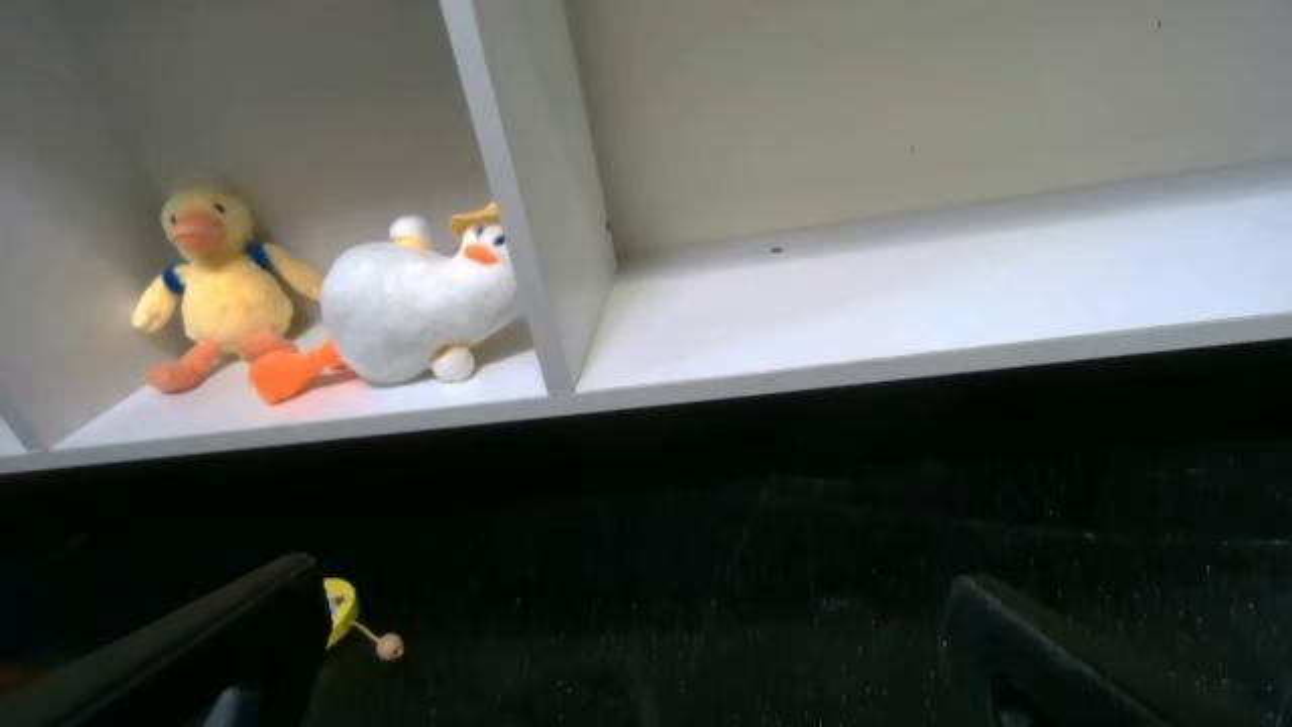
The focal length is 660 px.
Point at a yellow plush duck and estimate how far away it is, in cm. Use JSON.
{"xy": [235, 309], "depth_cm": 42.4}
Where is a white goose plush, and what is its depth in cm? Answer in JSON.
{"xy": [414, 303], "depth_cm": 33.6}
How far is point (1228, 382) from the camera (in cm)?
37.0
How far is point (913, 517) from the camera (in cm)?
32.8
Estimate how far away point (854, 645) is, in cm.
27.3
